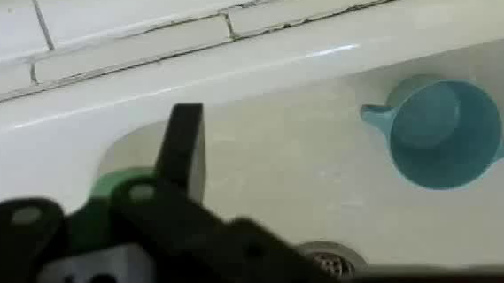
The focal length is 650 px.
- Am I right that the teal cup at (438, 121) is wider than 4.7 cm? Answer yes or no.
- yes
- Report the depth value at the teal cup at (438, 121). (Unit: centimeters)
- 56.2 cm
